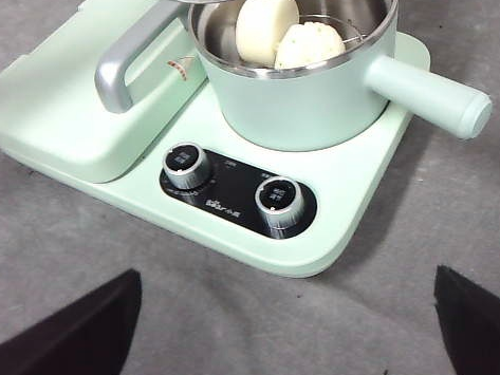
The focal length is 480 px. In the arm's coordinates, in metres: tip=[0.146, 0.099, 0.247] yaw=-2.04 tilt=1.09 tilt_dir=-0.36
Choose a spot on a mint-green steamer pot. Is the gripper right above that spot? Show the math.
Mint-green steamer pot: pixel (294, 75)
Where the gripper would land: below the image
Gap right in the image ≈ -0.015 m
Gap up in the image ≈ 0.195 m
Image right, in the arm's axes = (cos(yaw), sin(yaw)) = (cos(-2.04), sin(-2.04)) = (-0.452, -0.892)
Image up, in the arm's axes = (-sin(yaw), cos(yaw)) = (0.892, -0.452)
Move = gap right × image right + gap up × image up = -0.015 × (-0.452, -0.892) + 0.195 × (0.892, -0.452) = (0.181, -0.075) m
Goal = tip + move = (0.146, 0.099) + (0.181, -0.075) = (0.327, 0.024) m
Distance to move = √(0.181² + (-0.075)²) = 0.196 m
Lined up (within 0.02 m)? 0.196 ≥ 0.02, so no
